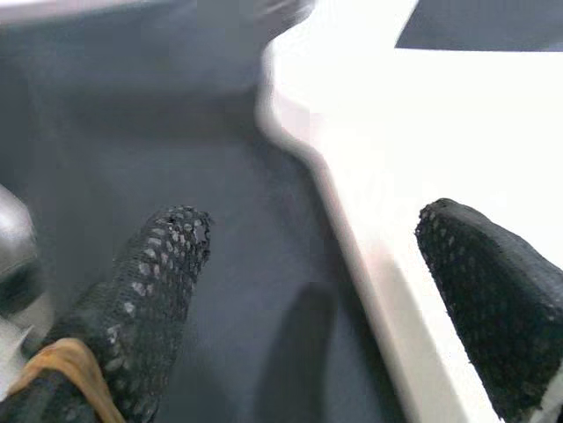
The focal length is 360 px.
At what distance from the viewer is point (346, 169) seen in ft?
0.53

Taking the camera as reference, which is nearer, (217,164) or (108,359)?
(108,359)

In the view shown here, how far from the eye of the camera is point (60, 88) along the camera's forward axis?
0.539ft

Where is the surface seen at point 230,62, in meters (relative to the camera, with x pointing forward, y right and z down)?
(0.190, -0.027, -0.079)

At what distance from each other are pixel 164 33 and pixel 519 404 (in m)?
0.22

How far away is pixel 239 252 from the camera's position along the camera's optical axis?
0.14 meters

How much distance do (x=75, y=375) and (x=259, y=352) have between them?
76 mm

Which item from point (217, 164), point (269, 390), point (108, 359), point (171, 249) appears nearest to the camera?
point (108, 359)

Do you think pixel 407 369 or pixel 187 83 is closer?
pixel 407 369

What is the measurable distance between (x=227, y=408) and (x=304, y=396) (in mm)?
25

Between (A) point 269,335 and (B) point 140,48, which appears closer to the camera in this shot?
(A) point 269,335

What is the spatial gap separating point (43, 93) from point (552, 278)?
196mm

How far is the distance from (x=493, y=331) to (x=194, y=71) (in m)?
0.17

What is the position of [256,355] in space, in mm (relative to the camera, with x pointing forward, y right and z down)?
(119, -8, 49)

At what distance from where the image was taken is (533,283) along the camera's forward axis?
60 millimetres

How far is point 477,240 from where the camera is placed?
0.07 metres

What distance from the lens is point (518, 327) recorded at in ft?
0.20

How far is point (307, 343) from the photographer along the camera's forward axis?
0.12 meters

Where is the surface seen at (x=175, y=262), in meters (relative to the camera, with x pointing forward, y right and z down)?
(0.075, -0.023, 0.011)

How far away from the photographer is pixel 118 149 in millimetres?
153

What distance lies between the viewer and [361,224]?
0.15m

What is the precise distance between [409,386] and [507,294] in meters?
0.07

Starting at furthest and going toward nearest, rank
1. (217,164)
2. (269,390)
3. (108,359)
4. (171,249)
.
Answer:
(217,164)
(269,390)
(171,249)
(108,359)
